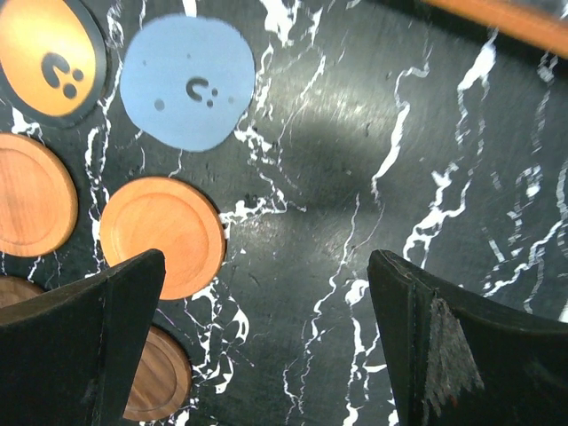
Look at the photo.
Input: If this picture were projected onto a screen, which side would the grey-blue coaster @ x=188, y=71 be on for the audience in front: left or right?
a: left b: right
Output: a
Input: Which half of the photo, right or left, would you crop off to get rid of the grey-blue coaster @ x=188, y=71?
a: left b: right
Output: a
